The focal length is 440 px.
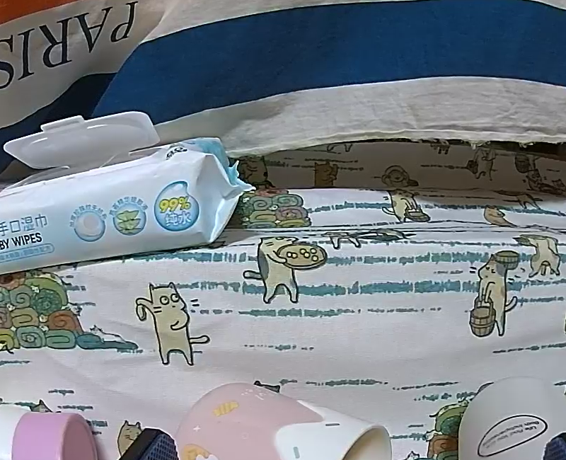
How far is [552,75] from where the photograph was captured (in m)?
0.265

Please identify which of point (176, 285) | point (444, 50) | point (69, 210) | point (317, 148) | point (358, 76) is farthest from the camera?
point (317, 148)

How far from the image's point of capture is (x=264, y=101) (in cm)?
31.7

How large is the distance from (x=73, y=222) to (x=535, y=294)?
287mm

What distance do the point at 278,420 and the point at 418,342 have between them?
11.1cm

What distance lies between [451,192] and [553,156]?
170mm

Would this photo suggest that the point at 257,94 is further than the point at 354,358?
Yes

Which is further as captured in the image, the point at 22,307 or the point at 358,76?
the point at 358,76

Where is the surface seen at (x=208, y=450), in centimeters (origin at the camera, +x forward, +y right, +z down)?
(18.0, -3.8, 9.9)

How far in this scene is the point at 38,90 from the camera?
26.8cm

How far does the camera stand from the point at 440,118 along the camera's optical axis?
284mm

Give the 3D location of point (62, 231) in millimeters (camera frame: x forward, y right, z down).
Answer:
(222, -124, -4)

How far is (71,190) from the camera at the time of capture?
0.222 metres

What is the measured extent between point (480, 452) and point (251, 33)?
29.6 centimetres

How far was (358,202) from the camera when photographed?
342mm

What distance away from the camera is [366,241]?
24.8 centimetres

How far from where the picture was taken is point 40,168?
286mm

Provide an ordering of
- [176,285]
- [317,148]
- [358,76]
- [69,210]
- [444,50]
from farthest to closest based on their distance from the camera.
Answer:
[317,148] > [358,76] > [444,50] > [176,285] > [69,210]

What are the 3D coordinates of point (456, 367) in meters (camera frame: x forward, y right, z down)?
(0.254, 0.112, 0.088)

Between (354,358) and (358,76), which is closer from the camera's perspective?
(354,358)

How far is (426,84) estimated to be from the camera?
0.930ft

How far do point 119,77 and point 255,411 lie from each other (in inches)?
10.07

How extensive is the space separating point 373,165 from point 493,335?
199 mm
